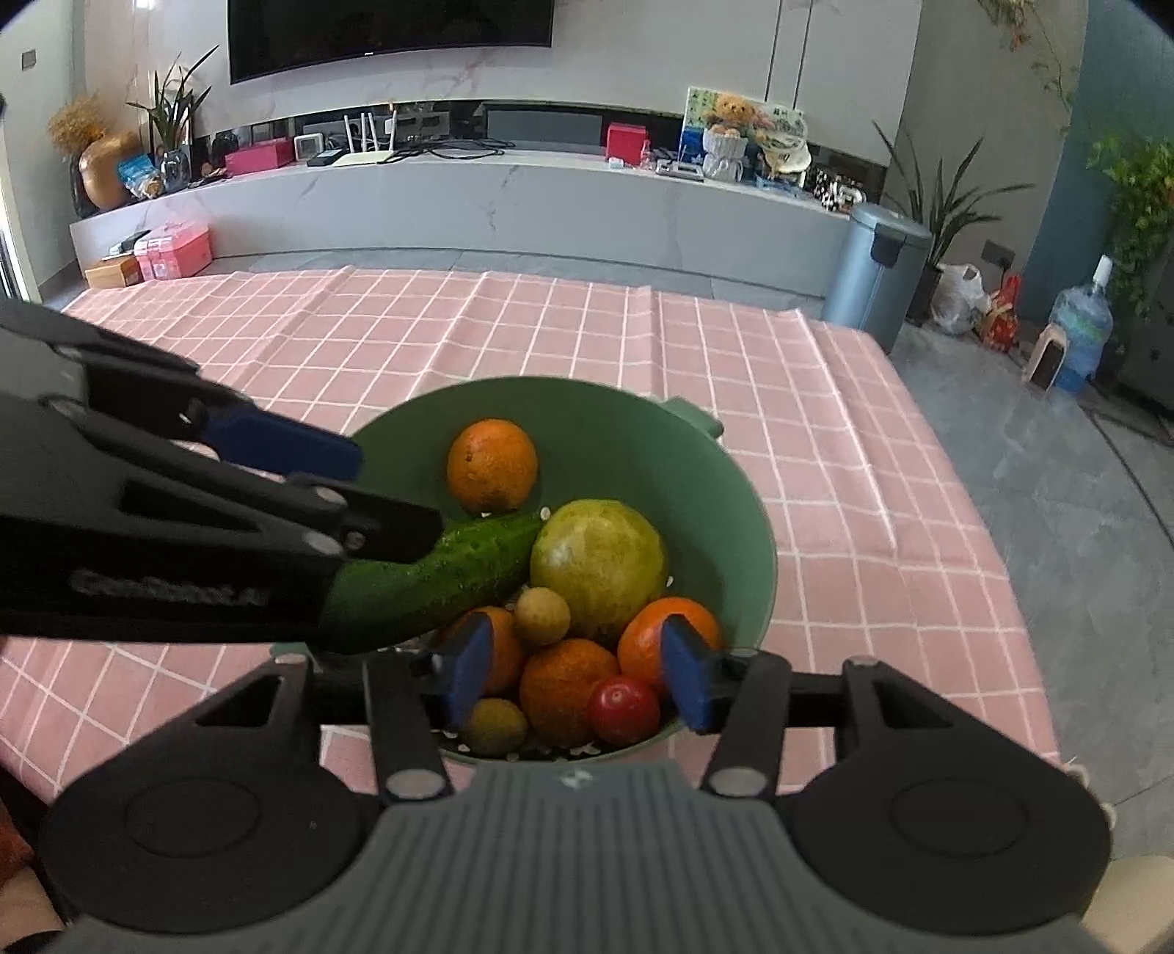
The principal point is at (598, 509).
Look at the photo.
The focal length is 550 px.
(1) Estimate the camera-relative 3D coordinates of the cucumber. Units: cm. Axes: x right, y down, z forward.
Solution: -7.2, 3.7, 17.6
